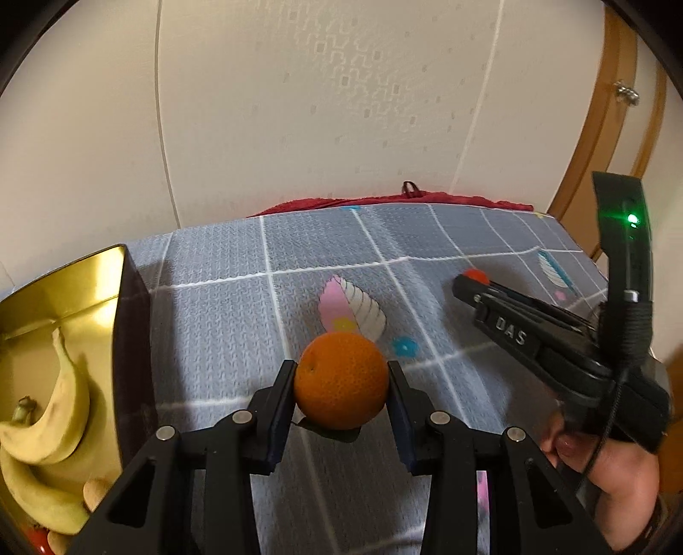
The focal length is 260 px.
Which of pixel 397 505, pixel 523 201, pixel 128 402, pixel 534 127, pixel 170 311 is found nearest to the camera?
pixel 128 402

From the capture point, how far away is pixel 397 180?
1.091 ft

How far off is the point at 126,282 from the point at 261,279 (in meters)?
0.111

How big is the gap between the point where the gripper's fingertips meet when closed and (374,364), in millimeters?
35

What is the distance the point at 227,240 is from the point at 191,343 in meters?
0.117

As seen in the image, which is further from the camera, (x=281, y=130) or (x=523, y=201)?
(x=523, y=201)

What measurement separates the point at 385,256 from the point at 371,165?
0.459ft

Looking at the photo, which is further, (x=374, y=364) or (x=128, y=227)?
(x=128, y=227)

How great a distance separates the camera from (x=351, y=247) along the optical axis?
256mm

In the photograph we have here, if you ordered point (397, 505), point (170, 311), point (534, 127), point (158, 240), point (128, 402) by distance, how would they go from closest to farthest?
point (128, 402) → point (397, 505) → point (170, 311) → point (158, 240) → point (534, 127)

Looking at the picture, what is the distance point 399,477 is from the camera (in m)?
0.125

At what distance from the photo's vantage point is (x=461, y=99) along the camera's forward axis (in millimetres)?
249

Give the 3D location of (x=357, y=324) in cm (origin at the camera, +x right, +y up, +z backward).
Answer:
(1.4, -2.0, -19.6)

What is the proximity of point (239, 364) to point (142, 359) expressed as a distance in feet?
0.229

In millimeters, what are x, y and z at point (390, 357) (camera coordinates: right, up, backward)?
(36, -42, -180)

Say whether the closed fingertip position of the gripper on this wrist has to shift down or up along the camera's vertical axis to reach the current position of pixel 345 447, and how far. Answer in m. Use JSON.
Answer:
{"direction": "down", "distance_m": 0.053}

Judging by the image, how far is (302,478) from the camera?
0.121 metres

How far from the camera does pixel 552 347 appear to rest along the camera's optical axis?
0.081 m

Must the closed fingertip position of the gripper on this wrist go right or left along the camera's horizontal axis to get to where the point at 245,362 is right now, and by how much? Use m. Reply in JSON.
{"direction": "left", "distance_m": 0.062}

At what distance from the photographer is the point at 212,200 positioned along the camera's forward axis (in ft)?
0.895

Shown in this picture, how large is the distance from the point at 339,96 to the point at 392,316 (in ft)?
0.782

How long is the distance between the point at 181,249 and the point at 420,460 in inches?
10.26

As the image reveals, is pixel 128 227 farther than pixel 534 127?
No

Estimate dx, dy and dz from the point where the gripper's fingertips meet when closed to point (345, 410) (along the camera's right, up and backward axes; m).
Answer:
(0.002, -0.007, 0.039)

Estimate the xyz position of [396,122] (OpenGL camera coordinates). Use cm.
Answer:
(7.0, 21.4, -26.4)

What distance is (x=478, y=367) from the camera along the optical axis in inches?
7.14

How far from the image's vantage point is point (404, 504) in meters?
0.114
